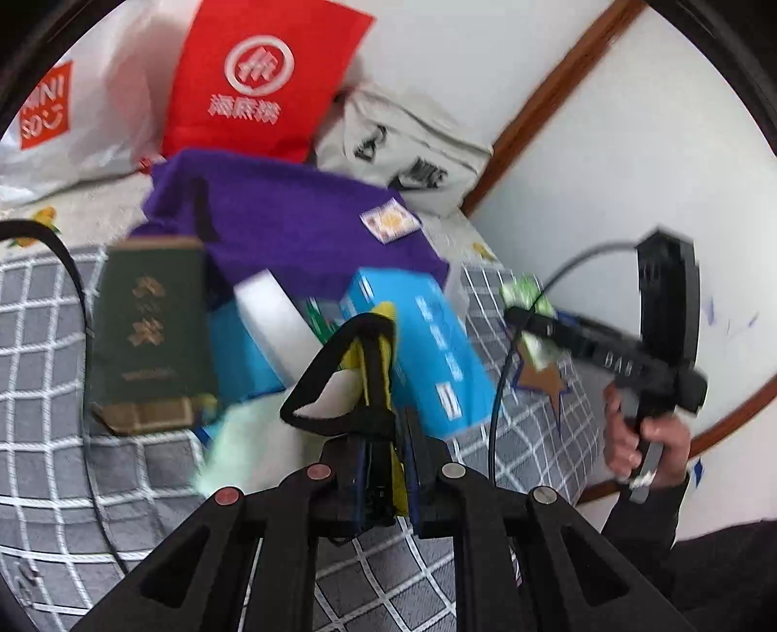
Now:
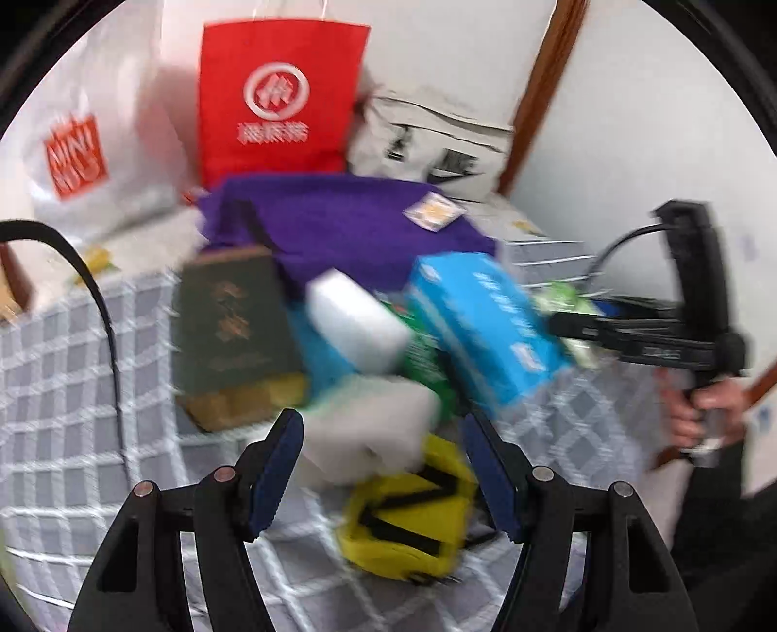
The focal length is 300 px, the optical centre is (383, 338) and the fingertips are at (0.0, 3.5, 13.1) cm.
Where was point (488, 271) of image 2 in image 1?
[429, 297]
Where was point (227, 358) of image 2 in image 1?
[135, 365]
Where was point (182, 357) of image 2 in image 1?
[95, 355]
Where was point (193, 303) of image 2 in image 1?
[113, 295]
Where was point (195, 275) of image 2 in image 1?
[121, 261]
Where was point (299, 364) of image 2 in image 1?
[212, 377]
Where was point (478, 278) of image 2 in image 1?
[418, 304]
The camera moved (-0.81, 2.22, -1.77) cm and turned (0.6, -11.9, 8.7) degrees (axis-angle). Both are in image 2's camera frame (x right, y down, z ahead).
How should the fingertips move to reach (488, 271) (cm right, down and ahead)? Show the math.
In image 1: (429, 297)
Lens distortion: too large to triangulate
Depth ≈ 29.8 cm
Right of the camera ≈ 11.1 cm
Down from the camera ≈ -7.1 cm
From the fingertips = (right, down, depth) − fingertips = (11.1, -7.1, 29.8) − (0.0, 3.5, 13.1) = (11.1, -10.6, 16.7) cm
If I closed now, would that point be between the fingertips? no
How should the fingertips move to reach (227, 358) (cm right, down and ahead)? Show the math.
In image 1: (135, 365)
Lens distortion: too large to triangulate
Depth ≈ 16.9 cm
Right of the camera ≈ -9.8 cm
Down from the camera ≈ 1.2 cm
From the fingertips = (right, down, depth) − fingertips = (-9.8, 1.2, 16.9) − (0.0, 3.5, 13.1) = (-9.8, -2.3, 3.8) cm
If I closed now, would that point be between the fingertips? no
